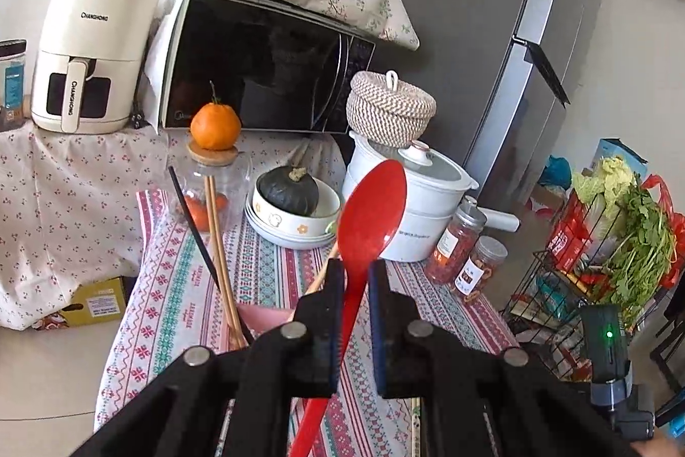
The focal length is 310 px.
Before I do anything, I need to know how wide the dark squash is. Tell me briefly.
Answer:
I'd estimate 7 cm.
Tell me the actual length of the dark squash. Tell me briefly.
Answer:
Roughly 10 cm.
Need to know the nearer one: the red spoon or the dark squash. Tell me briefly.
Answer:
The red spoon is nearer the lens.
Determine the distance from the red spoon at 373,210 to the dark squash at 291,189. Tell me briefly.
Answer:
Somewhere around 35 cm.
